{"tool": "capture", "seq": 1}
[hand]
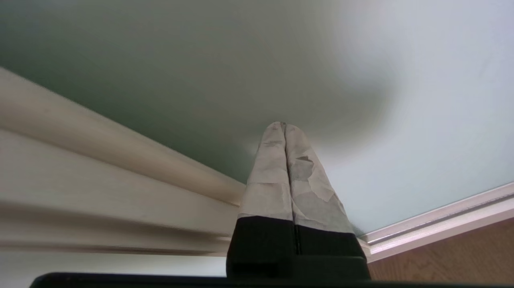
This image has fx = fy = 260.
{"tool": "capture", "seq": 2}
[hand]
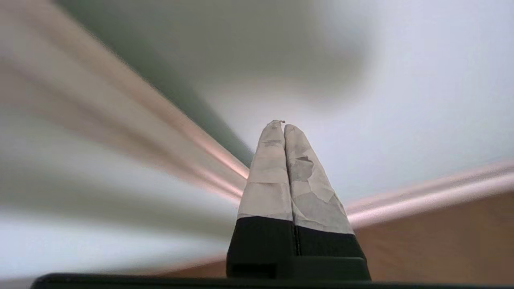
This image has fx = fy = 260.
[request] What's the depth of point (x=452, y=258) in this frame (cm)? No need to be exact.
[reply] 58 cm
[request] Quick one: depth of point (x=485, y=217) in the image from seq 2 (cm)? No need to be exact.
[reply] 59 cm
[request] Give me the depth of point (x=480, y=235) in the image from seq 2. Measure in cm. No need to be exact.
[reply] 58 cm
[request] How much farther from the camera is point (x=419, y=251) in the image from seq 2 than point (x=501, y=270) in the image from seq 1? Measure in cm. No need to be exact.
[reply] 9 cm
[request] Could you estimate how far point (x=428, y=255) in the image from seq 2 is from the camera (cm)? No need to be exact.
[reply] 59 cm
